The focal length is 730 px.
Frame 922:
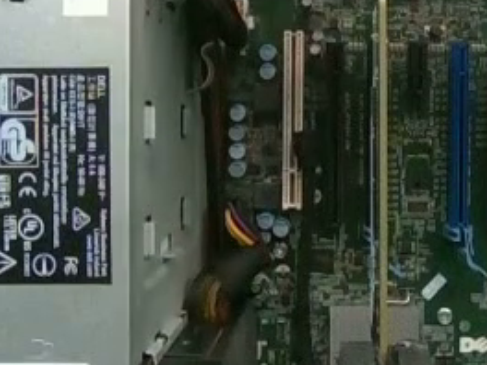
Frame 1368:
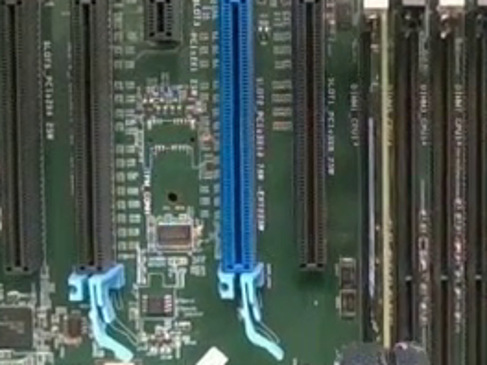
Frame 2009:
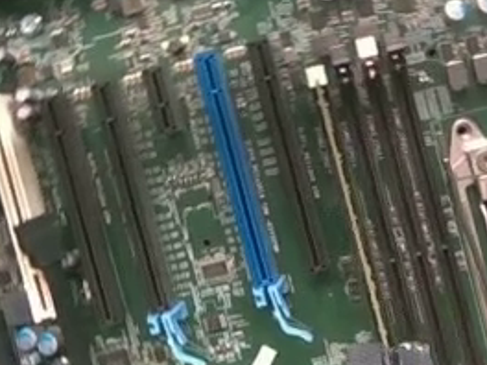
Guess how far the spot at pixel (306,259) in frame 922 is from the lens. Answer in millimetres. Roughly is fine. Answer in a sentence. Measured from the camera, the spot at pixel (306,259) in frame 922 is 360mm away.
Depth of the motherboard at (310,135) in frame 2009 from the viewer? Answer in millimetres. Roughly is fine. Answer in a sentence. Along the camera's viewing axis, the motherboard at (310,135) in frame 2009 is 280mm out.
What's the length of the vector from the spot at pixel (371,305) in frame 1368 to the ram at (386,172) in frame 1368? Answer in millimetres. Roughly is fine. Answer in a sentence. Measured point to point, the spot at pixel (371,305) in frame 1368 and the ram at (386,172) in frame 1368 are 39mm apart.
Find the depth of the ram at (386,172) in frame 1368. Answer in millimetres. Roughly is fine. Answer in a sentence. From the lens, the ram at (386,172) in frame 1368 is about 206mm away.
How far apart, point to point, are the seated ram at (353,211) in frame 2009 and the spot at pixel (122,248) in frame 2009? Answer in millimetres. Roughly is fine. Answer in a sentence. distance from the seated ram at (353,211) in frame 2009 to the spot at pixel (122,248) in frame 2009 is roughly 91mm
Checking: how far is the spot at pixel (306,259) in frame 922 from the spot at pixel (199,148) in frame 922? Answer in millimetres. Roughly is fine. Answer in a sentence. The Euclidean distance from the spot at pixel (306,259) in frame 922 to the spot at pixel (199,148) in frame 922 measures 75mm.
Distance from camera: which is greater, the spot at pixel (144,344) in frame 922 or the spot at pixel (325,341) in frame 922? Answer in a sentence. Of the spot at pixel (144,344) in frame 922 and the spot at pixel (325,341) in frame 922, the one sitting further away is the spot at pixel (325,341) in frame 922.
